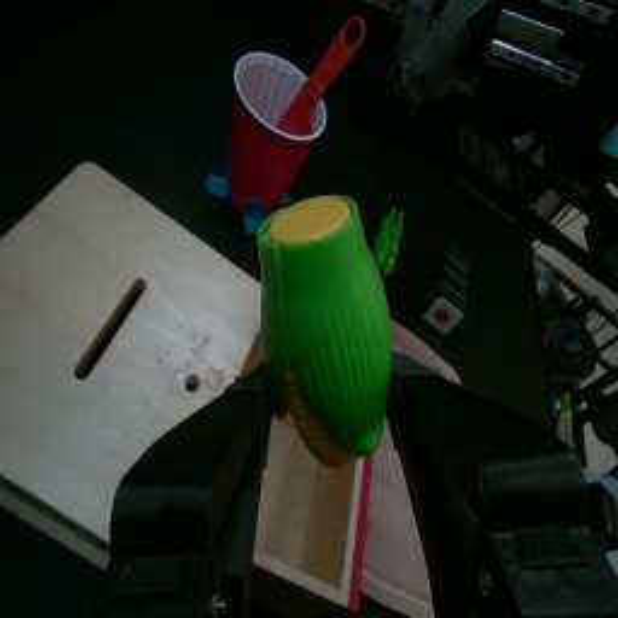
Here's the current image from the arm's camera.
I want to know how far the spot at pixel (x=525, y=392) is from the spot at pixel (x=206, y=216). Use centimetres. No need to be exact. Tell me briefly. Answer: Best guess: 42 cm.
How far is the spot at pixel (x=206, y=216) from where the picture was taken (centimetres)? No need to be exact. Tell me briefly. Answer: That's 41 cm.
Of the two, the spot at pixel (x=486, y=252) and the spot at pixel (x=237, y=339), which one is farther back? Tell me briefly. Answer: The spot at pixel (x=486, y=252).
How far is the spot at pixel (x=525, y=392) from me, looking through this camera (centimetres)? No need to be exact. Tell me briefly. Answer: Looks like 48 cm.
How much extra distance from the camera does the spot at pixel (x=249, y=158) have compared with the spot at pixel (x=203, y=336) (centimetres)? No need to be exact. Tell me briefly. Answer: Roughly 14 cm farther from the camera.
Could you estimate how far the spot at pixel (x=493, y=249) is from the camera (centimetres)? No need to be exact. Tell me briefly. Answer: Close to 59 cm.
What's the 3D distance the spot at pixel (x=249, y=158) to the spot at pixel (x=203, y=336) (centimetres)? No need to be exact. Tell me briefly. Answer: They're about 19 cm apart.
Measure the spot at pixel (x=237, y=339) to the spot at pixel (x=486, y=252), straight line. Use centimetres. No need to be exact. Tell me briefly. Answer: About 47 cm apart.
